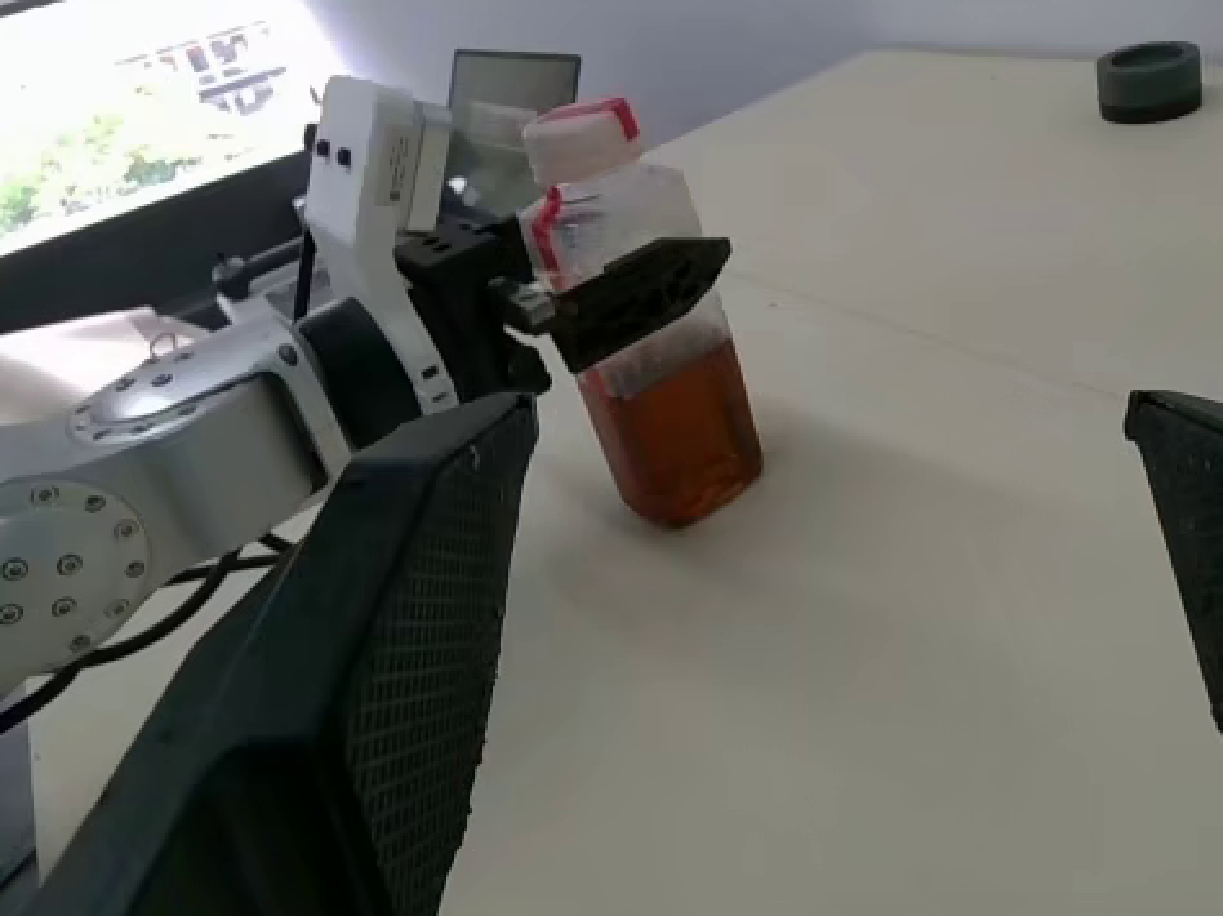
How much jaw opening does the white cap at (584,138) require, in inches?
Roughly 0.9 in.
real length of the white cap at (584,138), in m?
Roughly 0.037 m.
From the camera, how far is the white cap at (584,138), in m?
Roughly 0.334 m.
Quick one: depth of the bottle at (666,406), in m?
Roughly 0.374 m.
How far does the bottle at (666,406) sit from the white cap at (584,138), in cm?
Roughly 10.3 cm.
